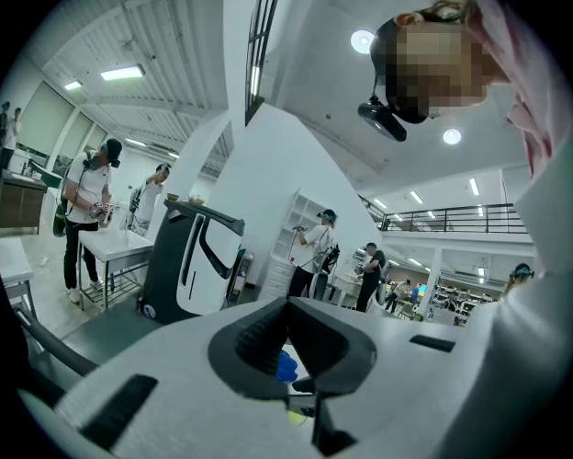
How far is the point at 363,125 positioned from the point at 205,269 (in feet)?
20.150

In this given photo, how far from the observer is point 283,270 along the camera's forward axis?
1872mm

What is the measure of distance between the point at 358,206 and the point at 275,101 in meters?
4.003

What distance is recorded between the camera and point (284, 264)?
1878 mm

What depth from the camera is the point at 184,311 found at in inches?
32.48

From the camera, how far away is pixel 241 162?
2.274 meters

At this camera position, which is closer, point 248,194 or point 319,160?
point 248,194

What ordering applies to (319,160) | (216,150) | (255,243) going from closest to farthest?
(255,243)
(319,160)
(216,150)

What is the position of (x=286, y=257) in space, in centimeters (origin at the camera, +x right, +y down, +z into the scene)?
(0.8, 46.4, 229.5)

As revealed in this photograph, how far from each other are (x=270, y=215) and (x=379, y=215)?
567.6 cm

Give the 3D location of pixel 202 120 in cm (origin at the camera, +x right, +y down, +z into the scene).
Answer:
(-101.9, -132.5, 126.5)

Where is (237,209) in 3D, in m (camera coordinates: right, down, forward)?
(-0.830, -0.343, 2.248)

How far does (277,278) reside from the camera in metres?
1.852

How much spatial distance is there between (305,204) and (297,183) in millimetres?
472

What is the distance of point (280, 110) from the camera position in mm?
2447

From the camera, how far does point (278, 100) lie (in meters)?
3.498

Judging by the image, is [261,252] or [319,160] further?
[319,160]

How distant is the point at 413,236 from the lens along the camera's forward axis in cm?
369.1

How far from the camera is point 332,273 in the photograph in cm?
271.0

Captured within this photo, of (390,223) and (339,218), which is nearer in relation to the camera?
(339,218)

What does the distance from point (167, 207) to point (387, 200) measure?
8.358 metres

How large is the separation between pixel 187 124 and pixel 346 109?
4.796m

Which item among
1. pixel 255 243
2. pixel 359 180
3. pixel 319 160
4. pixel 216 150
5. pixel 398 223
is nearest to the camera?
pixel 255 243
